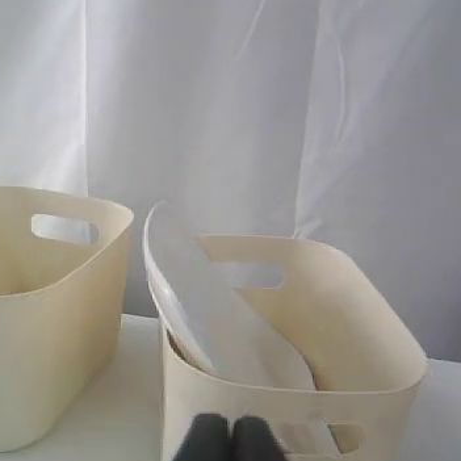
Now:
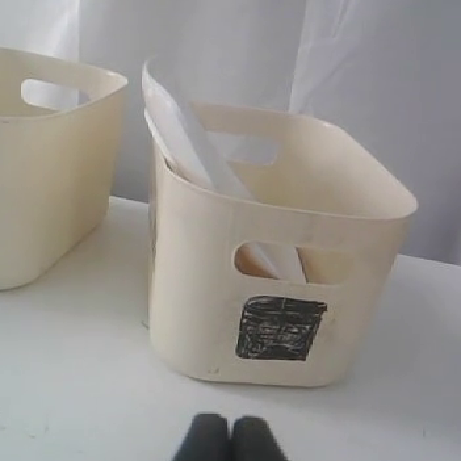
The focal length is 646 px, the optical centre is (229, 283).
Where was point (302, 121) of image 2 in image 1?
[309, 246]
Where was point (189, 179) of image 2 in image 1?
[192, 358]
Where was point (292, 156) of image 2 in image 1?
[299, 280]
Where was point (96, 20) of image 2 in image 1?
[100, 148]
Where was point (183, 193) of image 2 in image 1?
[185, 379]
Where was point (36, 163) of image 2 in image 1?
[41, 329]
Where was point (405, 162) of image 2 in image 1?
[416, 261]
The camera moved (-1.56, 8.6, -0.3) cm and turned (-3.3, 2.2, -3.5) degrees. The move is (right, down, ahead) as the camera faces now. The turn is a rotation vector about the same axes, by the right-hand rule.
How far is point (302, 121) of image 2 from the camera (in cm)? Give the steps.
Match in image 1: (309, 246)
Lens distortion: small
Without the rotation = (309, 246) rotated by (3.3, -2.2, 3.5) degrees = (287, 213)
Parallax in y = 213 - 121 = 92 px
Pixels from centre = 213 - 283 = -70 px
Depth = (focal length * move down - pixels from centre * move ahead) / parallax = (646 * 8.6 - (-70) * (-0.3)) / 92 = (5555.6 - 21) / 92 = 5534.6 / 92 = 60.2 cm
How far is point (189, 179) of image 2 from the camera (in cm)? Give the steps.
Match in image 1: (192, 358)
Lens distortion: small
Without the rotation = (192, 358) rotated by (3.3, -2.2, 3.5) degrees = (164, 318)
Parallax in y = 318 - 179 = 139 px
Pixels from centre = 318 - 283 = 35 px
Depth = (focal length * move down - pixels from centre * move ahead) / parallax = (646 * 8.6 - 35 * (-0.3)) / 139 = (5555.6 - (-10.5)) / 139 = 5566.1 / 139 = 40.0 cm
